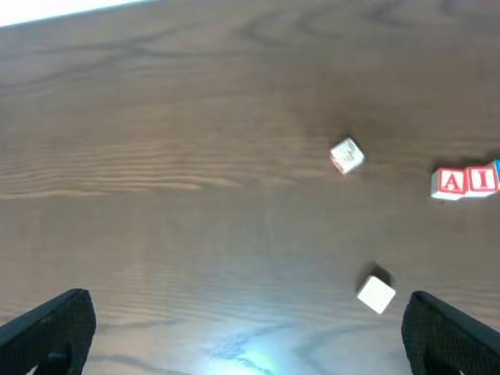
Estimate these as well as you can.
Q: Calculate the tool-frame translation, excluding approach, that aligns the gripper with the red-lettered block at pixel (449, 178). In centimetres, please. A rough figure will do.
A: right: 24 cm, down: 9 cm
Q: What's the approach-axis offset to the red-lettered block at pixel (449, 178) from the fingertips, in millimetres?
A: 291 mm
